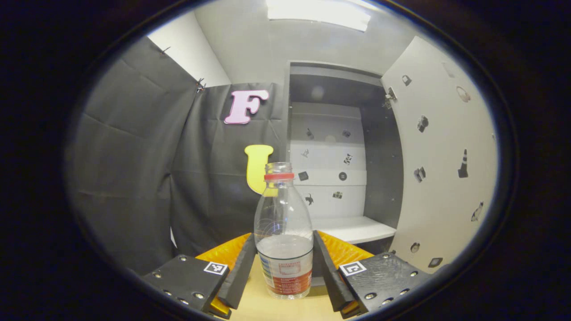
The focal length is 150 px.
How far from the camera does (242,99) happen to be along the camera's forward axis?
912 millimetres

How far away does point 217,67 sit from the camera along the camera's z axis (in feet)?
5.390

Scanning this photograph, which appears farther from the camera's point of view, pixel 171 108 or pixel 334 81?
pixel 171 108

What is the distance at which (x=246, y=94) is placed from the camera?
0.928 m

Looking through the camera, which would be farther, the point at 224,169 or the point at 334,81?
the point at 224,169

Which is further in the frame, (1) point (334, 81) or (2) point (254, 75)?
(2) point (254, 75)

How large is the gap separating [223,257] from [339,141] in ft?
2.219

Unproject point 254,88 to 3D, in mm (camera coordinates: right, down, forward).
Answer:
(-226, -642, 958)

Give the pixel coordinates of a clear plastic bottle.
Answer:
(283, 232)

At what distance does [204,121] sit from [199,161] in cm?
33.7

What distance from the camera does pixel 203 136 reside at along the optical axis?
0.818 metres

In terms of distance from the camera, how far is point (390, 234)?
29.0 cm

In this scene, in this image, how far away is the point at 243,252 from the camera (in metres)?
0.097

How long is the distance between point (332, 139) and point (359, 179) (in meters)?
0.255

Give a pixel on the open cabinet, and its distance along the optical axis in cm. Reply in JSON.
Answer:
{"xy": [339, 156], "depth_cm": 63.4}

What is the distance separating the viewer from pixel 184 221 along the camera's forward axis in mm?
711

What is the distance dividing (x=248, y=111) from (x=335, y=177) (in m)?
0.732

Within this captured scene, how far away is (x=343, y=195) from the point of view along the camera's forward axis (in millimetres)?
599

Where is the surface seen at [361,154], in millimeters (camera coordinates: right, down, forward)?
(376, -41, 625)
